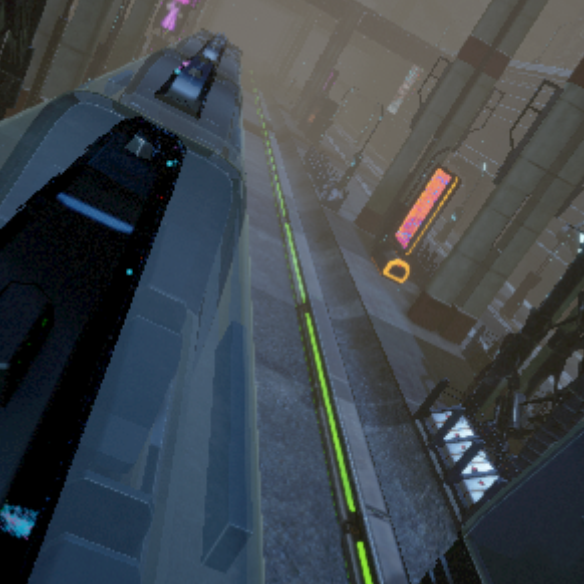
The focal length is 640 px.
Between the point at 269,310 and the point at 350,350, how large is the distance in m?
2.80

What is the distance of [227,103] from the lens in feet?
47.8

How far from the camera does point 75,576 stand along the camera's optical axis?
2.42m

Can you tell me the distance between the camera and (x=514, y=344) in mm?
15791

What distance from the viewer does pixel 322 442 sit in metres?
15.1

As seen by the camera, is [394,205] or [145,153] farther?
[394,205]

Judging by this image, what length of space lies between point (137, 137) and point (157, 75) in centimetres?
1116

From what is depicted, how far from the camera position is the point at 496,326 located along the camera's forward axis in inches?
1178

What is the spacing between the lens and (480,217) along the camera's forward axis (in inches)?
865

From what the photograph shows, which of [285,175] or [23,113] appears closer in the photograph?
[23,113]

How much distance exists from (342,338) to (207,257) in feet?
45.7

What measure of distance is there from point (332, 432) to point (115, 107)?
407 inches

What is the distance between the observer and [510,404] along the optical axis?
49.4 ft

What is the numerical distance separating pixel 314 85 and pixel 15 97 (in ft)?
177

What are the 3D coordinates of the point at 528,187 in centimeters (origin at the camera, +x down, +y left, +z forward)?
(-338, -754, 2151)

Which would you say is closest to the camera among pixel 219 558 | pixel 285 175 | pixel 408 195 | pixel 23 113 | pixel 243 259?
pixel 219 558

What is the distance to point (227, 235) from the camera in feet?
81.4

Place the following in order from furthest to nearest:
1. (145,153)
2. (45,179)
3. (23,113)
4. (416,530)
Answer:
(23,113), (416,530), (45,179), (145,153)

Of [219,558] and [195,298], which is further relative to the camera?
[195,298]

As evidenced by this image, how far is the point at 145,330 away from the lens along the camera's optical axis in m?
4.18

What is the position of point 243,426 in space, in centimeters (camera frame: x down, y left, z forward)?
(70, 26, 334)

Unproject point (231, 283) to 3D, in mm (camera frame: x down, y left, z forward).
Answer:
(-259, 2023, 20681)

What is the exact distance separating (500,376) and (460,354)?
277 inches
